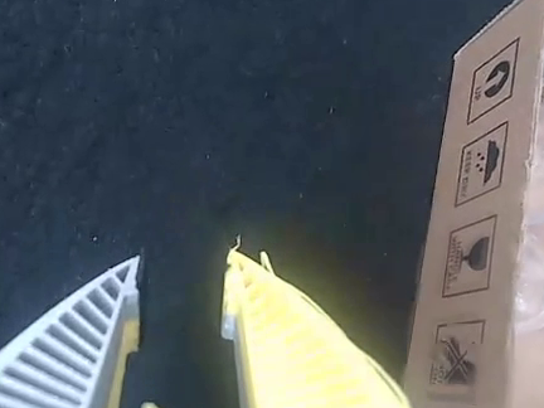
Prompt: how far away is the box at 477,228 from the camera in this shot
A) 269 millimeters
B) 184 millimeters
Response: B) 184 millimeters

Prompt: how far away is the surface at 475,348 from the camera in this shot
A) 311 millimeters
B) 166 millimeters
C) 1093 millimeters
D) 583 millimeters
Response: B) 166 millimeters

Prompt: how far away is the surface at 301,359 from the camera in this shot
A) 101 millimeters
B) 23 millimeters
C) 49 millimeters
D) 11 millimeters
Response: A) 101 millimeters

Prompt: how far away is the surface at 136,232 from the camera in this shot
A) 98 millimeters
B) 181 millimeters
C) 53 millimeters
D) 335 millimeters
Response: B) 181 millimeters

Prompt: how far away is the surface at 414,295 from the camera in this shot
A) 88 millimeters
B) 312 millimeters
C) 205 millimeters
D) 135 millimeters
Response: C) 205 millimeters

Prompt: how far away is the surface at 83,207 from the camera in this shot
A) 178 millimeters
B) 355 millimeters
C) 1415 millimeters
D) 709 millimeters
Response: A) 178 millimeters

